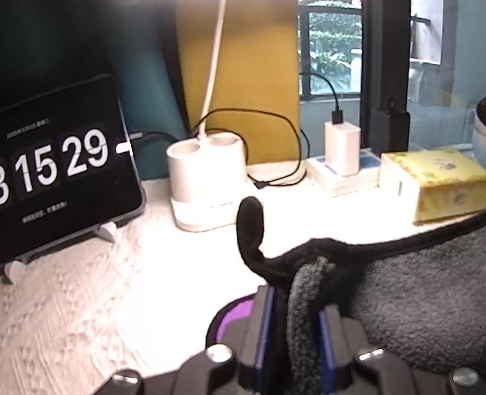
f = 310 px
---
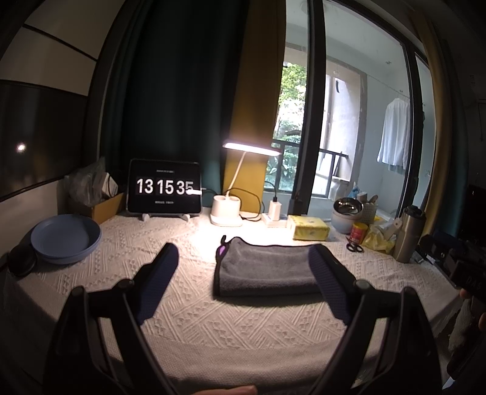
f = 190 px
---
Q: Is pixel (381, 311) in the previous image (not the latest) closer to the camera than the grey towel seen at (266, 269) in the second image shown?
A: yep
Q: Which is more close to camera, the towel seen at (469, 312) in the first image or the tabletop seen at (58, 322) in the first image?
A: the towel
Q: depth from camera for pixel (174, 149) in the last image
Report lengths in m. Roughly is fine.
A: approx. 0.61 meters
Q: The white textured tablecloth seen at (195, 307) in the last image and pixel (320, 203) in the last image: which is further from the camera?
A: pixel (320, 203) in the last image
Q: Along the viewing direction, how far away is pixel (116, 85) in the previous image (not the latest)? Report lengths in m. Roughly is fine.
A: approx. 0.35 meters
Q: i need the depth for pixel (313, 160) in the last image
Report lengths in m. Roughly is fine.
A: approx. 0.76 meters
